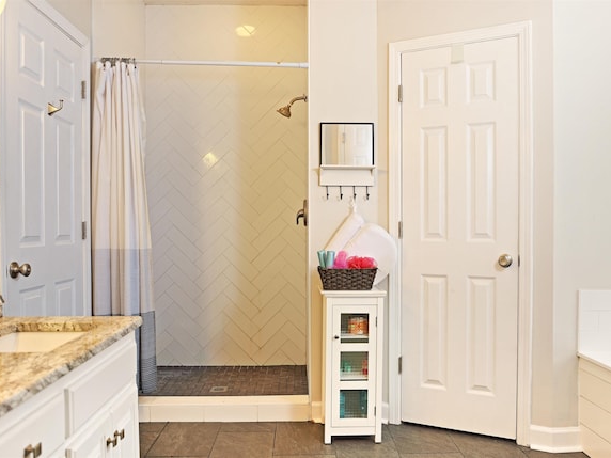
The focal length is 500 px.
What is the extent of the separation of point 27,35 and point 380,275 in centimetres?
209

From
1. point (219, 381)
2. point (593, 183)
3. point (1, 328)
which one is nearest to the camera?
point (1, 328)

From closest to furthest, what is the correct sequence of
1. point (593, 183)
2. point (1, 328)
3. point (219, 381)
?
1. point (1, 328)
2. point (593, 183)
3. point (219, 381)

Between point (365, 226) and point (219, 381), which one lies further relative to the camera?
point (219, 381)

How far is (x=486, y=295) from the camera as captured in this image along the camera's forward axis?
2.61 m

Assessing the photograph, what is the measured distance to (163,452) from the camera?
247 centimetres

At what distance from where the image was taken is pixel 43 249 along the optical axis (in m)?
2.40

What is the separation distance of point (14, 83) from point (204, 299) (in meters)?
2.03

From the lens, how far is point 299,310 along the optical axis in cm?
377

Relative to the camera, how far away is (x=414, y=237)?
2758 millimetres

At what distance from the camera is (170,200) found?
375 centimetres

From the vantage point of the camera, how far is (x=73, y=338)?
1.46 meters

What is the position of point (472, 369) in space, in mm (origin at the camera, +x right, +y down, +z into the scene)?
(895, 755, 2643)

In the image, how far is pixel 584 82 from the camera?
2465mm

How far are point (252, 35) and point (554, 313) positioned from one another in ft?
9.26

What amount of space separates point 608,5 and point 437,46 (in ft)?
2.73

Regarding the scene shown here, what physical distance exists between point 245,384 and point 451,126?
2.09 meters

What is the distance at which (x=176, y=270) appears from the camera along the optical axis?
3.75 metres

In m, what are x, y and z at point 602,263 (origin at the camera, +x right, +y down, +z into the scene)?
(1.49, 0.17, 2.46)

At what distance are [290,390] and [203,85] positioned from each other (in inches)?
90.3

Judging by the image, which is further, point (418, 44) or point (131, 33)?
point (131, 33)

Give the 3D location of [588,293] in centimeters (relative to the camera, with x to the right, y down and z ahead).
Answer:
(141, 32, 246)

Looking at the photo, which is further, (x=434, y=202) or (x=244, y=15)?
(x=244, y=15)
